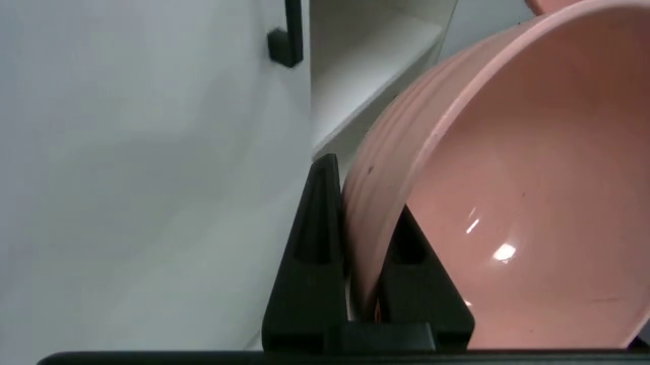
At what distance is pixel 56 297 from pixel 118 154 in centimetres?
9.1

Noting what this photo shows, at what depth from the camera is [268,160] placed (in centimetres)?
28.6

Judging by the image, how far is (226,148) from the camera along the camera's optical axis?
238mm

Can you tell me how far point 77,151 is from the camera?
0.156 m

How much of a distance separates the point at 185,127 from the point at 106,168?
0.158 ft

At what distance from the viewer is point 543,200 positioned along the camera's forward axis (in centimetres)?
15.6

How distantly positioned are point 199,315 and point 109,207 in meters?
0.182

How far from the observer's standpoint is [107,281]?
8.27 inches

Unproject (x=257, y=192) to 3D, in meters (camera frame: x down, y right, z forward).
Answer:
(0.005, -0.058, 0.296)

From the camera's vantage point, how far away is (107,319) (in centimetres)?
22.7

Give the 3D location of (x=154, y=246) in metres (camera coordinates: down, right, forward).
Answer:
(0.041, -0.115, 0.229)

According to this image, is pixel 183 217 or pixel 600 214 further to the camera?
pixel 183 217

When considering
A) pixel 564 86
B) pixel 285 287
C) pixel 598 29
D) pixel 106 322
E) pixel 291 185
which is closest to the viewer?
pixel 285 287

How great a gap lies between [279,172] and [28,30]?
20.5 cm

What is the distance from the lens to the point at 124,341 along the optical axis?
0.833ft

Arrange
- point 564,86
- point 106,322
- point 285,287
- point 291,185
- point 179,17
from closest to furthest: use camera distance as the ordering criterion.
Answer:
point 285,287, point 564,86, point 179,17, point 106,322, point 291,185

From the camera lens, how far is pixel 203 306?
32.5 cm

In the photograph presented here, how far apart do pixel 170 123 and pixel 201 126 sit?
23 millimetres

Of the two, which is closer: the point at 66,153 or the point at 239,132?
the point at 66,153

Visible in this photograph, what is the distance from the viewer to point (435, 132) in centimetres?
7.4

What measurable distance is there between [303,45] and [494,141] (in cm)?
13.3

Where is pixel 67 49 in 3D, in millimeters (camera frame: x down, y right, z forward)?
(-55, -102, 134)

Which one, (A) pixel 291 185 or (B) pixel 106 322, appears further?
(A) pixel 291 185
